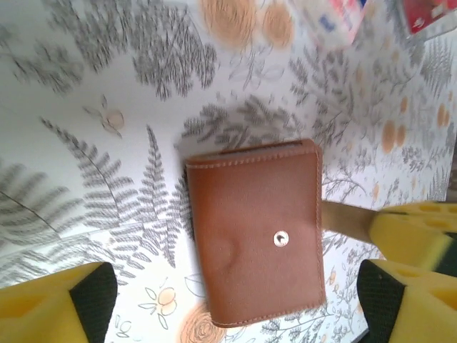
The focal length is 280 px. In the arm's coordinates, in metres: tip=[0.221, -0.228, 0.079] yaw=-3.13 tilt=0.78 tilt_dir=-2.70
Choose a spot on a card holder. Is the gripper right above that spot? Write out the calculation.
Card holder: at (255, 196)
Going straight down, the gripper lands at: (148, 225)
Gap right in the image: about 0.046 m
Gap up in the image: about 0.013 m
Image right, in the arm's axes = (cos(yaw), sin(yaw)) = (cos(-3.13), sin(-3.13)) = (-1.000, -0.012)
Image up, in the arm's axes = (-sin(yaw), cos(yaw)) = (0.012, -1.000)
Move = gap right * image right + gap up * image up = 0.046 * (-1.000, -0.012) + 0.013 * (0.012, -1.000) = (-0.046, -0.014) m
Target = tip + move = (0.221, -0.228) + (-0.046, -0.014) = (0.175, -0.242) m
Length of the move = sqrt((-0.046)^2 + (-0.014)^2) = 0.048 m
Lined up (within 0.02 m)? 0.048 >= 0.02, so no
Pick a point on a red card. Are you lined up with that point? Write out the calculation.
Red card: at (423, 13)
Going straight down, the gripper lands at: (148, 225)
Gap right in the image: about 0.306 m
Gap up in the image: about 0.166 m
Image right, in the arm's axes = (cos(yaw), sin(yaw)) = (cos(-3.13), sin(-3.13)) = (-1.000, -0.012)
Image up, in the arm's axes = (-sin(yaw), cos(yaw)) = (0.012, -1.000)
Move = gap right * image right + gap up * image up = 0.306 * (-1.000, -0.012) + 0.166 * (0.012, -1.000) = (-0.304, -0.170) m
Target = tip + move = (0.221, -0.228) + (-0.304, -0.170) = (-0.083, -0.398) m
Length of the move = sqrt((-0.304)^2 + (-0.170)^2) = 0.348 m
Lined up (within 0.02 m)? 0.348 >= 0.02, so no
